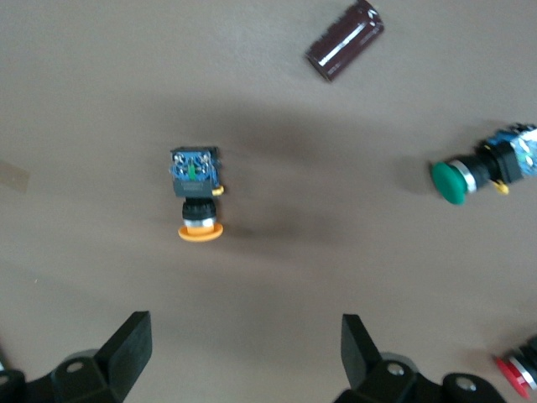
**The red-capped switch seen at (x=516, y=373), relative to the gripper: left side or right side?**
My answer: right.

**Sideways, where's the yellow button seen at (x=199, y=197) compared to the fingertips?**
Roughly 4.7 cm left for the yellow button seen at (x=199, y=197).

**Give me the depth of the red-capped switch seen at (x=516, y=373).**
32.1 cm or so.

**How far should the end effector advance along its axis to be level with the yellow button seen at (x=199, y=197)?**
The yellow button seen at (x=199, y=197) is 11.4 cm ahead.

